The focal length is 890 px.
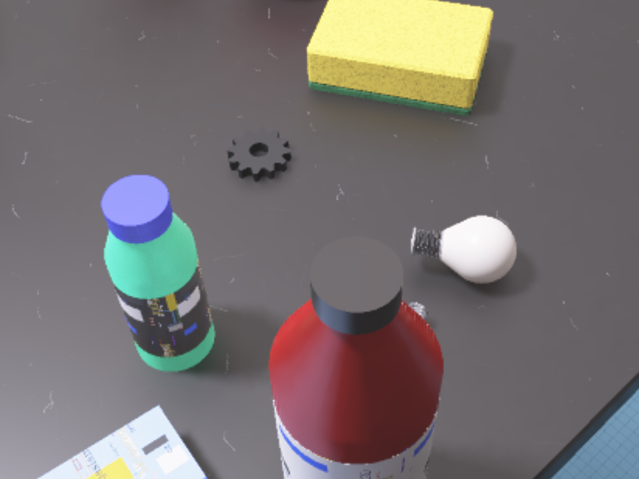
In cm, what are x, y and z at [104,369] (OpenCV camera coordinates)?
(-11.6, 7.0, 47.7)

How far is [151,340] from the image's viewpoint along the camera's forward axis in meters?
0.451

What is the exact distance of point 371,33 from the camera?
58.9cm

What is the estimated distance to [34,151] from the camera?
57.9 centimetres

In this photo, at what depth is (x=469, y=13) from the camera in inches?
23.57

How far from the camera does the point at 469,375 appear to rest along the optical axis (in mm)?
469

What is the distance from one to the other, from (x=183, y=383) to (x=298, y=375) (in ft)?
0.577

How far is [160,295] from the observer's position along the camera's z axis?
0.419m

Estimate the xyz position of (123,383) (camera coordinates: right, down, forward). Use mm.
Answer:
(-105, 77, 471)

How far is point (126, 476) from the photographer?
41.3 centimetres

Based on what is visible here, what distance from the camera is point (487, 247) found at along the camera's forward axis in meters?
0.477

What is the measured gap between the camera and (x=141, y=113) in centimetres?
59.8

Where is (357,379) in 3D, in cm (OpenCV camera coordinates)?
(1.3, 4.7, 29.8)
